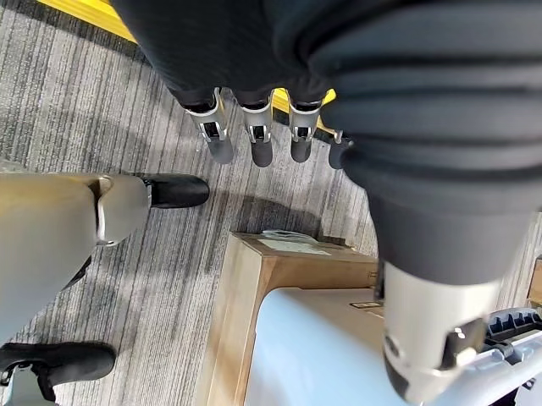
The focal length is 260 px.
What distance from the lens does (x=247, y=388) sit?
446mm

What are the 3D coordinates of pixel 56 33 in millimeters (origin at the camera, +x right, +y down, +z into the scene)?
(-381, -321, 453)

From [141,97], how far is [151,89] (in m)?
0.026

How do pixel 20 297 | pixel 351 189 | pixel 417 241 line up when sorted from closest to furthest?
1. pixel 417 241
2. pixel 20 297
3. pixel 351 189

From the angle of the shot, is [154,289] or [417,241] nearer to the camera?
[417,241]

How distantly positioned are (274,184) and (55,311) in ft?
1.664

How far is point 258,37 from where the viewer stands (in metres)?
0.064

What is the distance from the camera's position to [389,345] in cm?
7.7

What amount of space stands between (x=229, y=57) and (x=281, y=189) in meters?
0.599

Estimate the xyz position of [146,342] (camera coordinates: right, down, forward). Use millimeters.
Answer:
(-277, 266, 567)

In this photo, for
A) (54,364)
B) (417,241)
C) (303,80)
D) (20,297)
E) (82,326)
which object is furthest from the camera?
(82,326)

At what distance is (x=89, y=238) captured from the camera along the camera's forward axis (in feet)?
0.690

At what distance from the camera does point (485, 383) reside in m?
0.223

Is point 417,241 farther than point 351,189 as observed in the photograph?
No

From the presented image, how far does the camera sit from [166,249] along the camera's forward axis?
0.558 m

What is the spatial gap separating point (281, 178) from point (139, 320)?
1.467 ft

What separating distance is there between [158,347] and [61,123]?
1.569 ft

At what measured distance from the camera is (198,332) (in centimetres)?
61.6

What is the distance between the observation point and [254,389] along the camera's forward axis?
0.424 m

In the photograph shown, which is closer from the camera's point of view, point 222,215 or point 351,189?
point 222,215

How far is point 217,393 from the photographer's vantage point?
532mm

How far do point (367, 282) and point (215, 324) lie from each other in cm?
34.6

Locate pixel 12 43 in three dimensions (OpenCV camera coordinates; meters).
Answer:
(-0.441, -0.292, 0.430)
